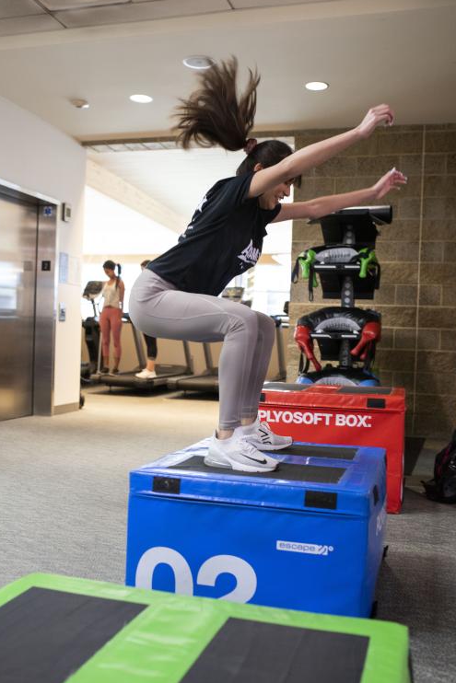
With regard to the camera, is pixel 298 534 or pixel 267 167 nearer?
pixel 298 534

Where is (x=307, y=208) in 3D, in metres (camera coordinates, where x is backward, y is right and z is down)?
(-2.49, 0.30, -0.50)

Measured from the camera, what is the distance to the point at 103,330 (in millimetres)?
9794

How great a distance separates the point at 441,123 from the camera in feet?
20.1

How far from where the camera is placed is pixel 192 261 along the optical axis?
84.3 inches

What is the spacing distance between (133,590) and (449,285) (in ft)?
18.1

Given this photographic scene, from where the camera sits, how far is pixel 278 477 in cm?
190

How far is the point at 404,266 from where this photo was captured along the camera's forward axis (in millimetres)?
6231

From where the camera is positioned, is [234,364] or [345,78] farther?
[345,78]

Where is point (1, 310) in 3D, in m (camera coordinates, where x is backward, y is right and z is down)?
(-6.04, -2.06, -0.28)

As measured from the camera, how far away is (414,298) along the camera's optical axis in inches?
245

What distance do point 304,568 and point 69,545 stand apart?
1150mm

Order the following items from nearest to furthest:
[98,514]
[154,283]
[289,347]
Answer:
[154,283], [98,514], [289,347]

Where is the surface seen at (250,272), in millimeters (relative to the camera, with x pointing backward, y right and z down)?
(-17514, 582, -1832)

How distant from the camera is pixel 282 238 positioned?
15.8 metres

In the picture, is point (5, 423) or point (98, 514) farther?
point (5, 423)

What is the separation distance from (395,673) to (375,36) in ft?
14.6

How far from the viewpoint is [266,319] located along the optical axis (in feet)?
7.31

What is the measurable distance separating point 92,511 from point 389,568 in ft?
4.57

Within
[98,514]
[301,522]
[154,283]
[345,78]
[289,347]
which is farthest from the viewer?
[289,347]

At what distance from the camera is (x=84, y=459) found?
437 cm

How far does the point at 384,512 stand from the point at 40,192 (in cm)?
515

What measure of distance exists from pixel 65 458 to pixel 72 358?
2.77 metres
